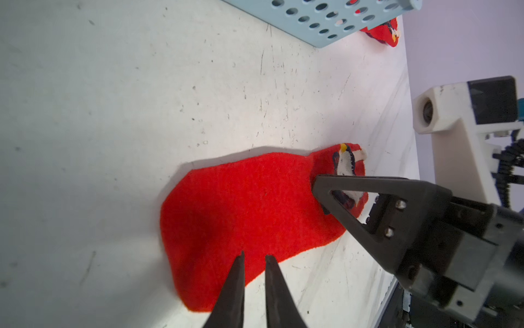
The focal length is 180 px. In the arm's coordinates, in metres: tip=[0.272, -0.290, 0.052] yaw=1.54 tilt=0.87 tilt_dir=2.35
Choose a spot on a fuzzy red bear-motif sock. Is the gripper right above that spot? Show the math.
Fuzzy red bear-motif sock: at (246, 205)
Where the gripper would land: (229, 250)
Offset right in the picture ≈ 0.013 m
Offset up in the picture ≈ 0.026 m
Picture right, in the arm's axes = (cos(yaw), sin(yaw)) = (cos(1.54), sin(1.54)) = (0.031, 1.000)
Picture up, in the arm's axes = (-sin(yaw), cos(yaw)) = (-1.000, 0.031)
Move = offset right × picture right + offset up × picture up = 0.013 × (0.031, 1.000) + 0.026 × (-1.000, 0.031) = (-0.026, 0.014) m
New position = tip + move = (0.272, -0.290) + (-0.026, 0.014) = (0.246, -0.276) m
Distance to move = √((-0.026)² + 0.014²) = 0.030 m
Lined up (within 0.02 m)? 0.030 ≥ 0.02, so no
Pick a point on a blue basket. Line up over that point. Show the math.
Blue basket: at (319, 21)
Where the gripper would land: (229, 250)
Offset right in the picture ≈ 0.060 m
Offset up in the picture ≈ 0.161 m
Picture right, in the arm's axes = (cos(yaw), sin(yaw)) = (cos(1.54), sin(1.54)) = (0.031, 1.000)
Picture up, in the arm's axes = (-sin(yaw), cos(yaw)) = (-1.000, 0.031)
Move = offset right × picture right + offset up × picture up = 0.060 × (0.031, 1.000) + 0.161 × (-1.000, 0.031) = (-0.159, 0.065) m
New position = tip + move = (0.272, -0.290) + (-0.159, 0.065) = (0.113, -0.225) m
Distance to move = √((-0.159)² + 0.065²) = 0.172 m
Lined up before the move (within 0.02 m)? 0.172 ≥ 0.02, so no
